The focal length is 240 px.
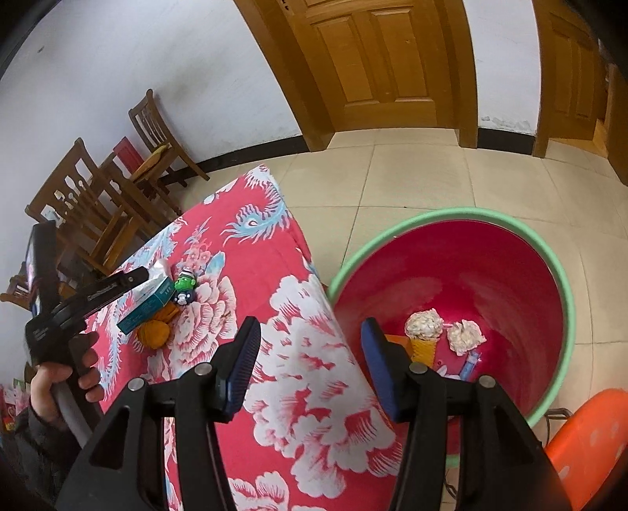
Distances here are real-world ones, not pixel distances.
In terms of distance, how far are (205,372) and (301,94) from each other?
4.568ft

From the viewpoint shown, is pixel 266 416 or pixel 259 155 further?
pixel 259 155

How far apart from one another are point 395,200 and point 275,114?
88.8cm

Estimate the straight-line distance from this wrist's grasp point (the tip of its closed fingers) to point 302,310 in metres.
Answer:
0.07

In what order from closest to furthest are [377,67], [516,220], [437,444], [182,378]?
[437,444] < [182,378] < [516,220] < [377,67]

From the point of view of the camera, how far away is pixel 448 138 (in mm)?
1058

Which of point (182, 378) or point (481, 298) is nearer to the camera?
point (182, 378)

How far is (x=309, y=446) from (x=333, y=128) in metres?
1.63

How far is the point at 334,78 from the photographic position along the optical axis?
43.49 inches

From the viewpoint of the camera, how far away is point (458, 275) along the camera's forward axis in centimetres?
28.2

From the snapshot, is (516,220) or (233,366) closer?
(233,366)

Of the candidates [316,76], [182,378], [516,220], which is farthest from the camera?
[316,76]

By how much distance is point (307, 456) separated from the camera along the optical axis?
0.420 feet

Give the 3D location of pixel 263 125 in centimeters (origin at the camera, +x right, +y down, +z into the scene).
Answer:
(-30.9, -85.0, 133.9)

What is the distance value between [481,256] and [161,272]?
399 millimetres

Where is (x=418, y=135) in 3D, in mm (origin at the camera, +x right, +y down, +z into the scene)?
(611, -719, 1155)

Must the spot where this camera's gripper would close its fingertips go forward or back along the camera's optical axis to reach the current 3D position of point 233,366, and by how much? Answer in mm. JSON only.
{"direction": "back", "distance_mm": 51}

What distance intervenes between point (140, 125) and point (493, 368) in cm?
240.6

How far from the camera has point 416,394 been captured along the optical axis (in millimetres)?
65

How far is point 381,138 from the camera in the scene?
1.24m

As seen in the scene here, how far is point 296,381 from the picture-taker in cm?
16.4

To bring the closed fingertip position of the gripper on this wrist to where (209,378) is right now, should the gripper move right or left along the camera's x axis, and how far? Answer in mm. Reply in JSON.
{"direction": "left", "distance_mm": 36}

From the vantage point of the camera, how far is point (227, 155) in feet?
5.36

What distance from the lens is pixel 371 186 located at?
3.466ft

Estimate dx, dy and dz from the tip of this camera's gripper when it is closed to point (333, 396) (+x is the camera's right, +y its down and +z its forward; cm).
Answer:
(1.4, 5.8, 2.0)

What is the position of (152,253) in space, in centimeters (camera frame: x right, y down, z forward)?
(-27.8, -1.2, 35.5)

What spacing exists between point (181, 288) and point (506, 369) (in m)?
0.46
